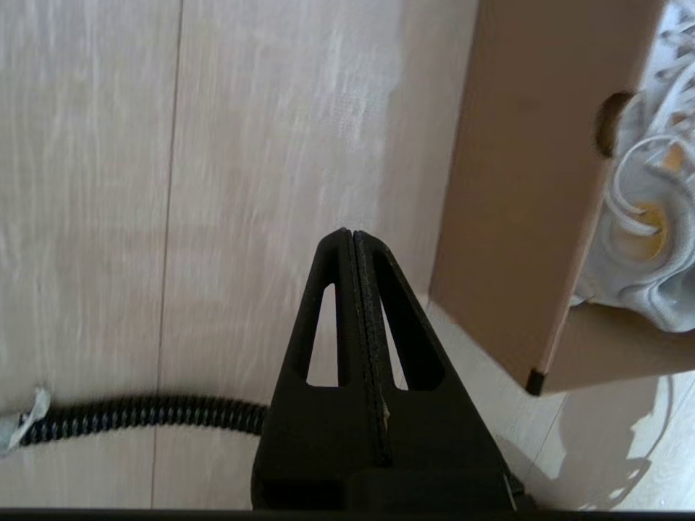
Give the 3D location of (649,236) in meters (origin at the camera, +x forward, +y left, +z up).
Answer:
(0.286, -0.175, 0.014)

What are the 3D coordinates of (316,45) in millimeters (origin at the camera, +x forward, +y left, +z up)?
(271, 19, 124)

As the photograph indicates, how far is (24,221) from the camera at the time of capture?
0.817ft

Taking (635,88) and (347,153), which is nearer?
(635,88)

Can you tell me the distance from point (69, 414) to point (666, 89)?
0.41m

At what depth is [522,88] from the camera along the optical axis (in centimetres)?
27.1

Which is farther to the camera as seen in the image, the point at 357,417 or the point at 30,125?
the point at 30,125

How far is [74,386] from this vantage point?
299 mm

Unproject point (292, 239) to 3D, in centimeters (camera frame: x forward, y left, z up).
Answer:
(31.4, 3.8, 1.5)

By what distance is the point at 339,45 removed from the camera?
0.28 metres

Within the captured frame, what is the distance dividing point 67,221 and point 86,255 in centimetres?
2.3

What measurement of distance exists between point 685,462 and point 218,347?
673mm

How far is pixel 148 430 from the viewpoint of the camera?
33.5 cm

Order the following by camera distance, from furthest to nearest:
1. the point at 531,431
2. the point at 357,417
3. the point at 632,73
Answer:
the point at 531,431, the point at 632,73, the point at 357,417

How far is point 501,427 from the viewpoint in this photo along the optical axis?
48.3cm

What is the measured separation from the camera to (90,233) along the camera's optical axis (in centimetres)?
26.5

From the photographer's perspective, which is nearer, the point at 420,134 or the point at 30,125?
the point at 30,125

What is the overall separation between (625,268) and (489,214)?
8.9 centimetres

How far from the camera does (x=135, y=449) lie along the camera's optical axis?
33.7 centimetres

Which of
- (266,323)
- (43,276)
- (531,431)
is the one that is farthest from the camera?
(531,431)

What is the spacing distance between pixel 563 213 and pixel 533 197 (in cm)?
2.2

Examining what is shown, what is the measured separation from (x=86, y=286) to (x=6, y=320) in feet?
0.17

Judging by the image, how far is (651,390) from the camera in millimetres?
552
